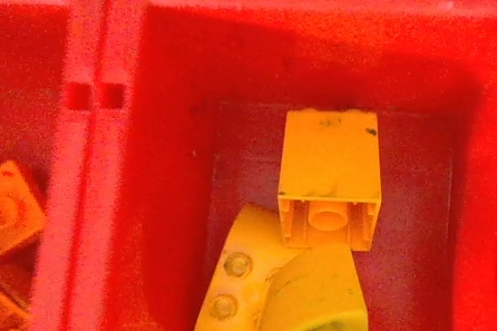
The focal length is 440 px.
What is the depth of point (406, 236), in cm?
17.0
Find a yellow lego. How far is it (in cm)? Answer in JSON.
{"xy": [329, 183], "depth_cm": 13.8}
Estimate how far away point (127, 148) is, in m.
0.109
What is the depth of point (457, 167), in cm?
16.1
